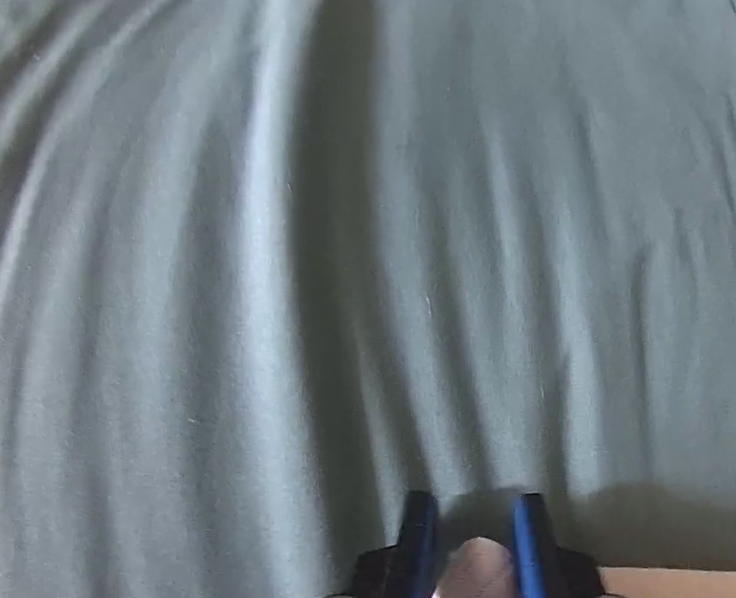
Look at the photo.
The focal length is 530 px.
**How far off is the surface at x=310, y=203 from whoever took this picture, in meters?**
approx. 0.150 meters

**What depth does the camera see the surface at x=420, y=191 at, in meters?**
approx. 0.163 meters

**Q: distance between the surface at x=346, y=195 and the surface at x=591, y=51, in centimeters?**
approx. 15.3 centimeters

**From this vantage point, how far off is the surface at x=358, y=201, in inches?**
approx. 6.1 inches

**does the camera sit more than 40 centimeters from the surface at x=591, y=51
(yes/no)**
no

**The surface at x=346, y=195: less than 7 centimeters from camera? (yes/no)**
no

